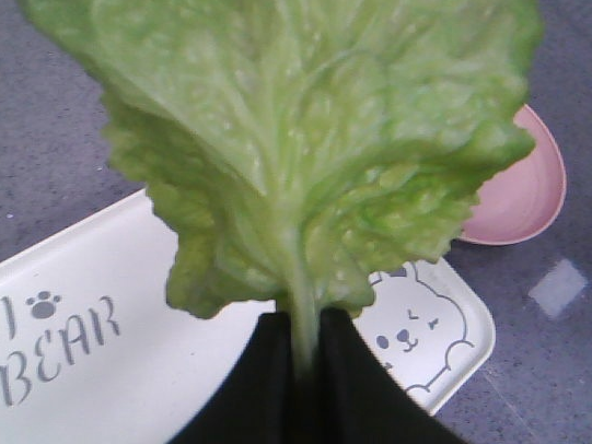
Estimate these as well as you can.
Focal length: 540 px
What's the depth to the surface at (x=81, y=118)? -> around 46.2 centimetres
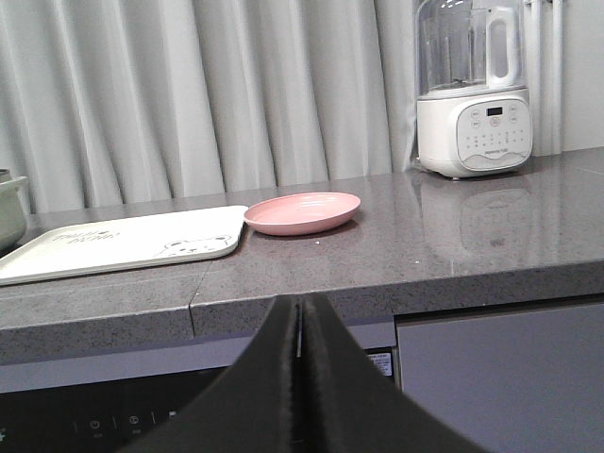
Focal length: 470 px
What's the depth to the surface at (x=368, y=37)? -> around 107.0 centimetres
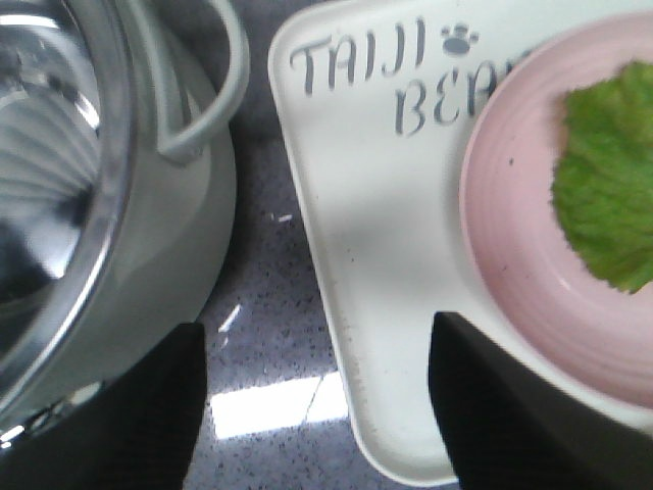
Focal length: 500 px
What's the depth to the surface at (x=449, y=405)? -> around 10.7 centimetres
